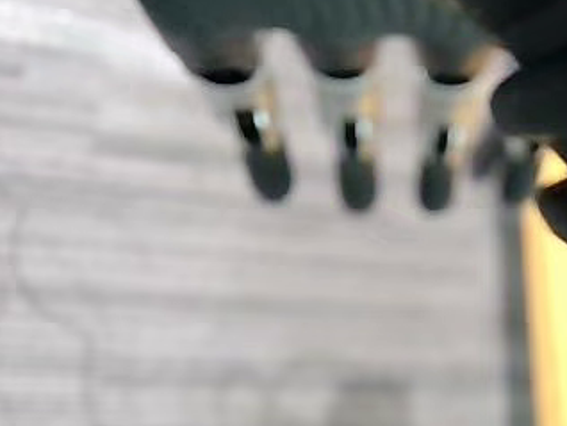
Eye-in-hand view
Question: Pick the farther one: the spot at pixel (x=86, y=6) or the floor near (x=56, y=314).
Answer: the spot at pixel (x=86, y=6)

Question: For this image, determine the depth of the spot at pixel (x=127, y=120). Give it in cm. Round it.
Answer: 70 centimetres

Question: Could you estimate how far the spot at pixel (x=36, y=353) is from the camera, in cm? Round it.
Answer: 57 centimetres

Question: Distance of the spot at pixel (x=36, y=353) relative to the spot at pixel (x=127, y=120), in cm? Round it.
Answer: 28 centimetres

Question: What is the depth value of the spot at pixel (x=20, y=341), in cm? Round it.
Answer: 57 centimetres

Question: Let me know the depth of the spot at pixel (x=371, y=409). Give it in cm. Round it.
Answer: 57 centimetres

